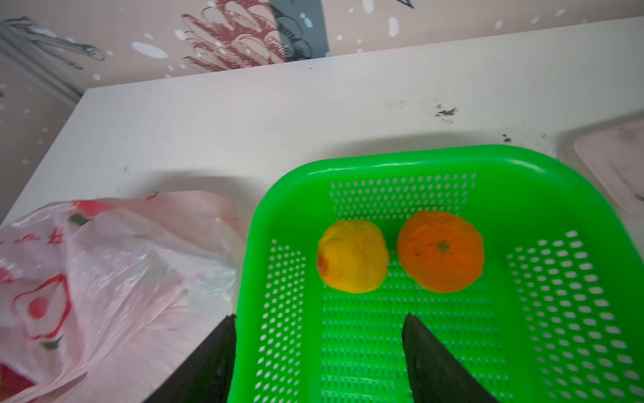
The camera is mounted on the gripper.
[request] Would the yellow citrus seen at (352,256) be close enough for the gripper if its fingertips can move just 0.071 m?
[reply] No
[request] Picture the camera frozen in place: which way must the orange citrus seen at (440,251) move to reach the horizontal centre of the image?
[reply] Left
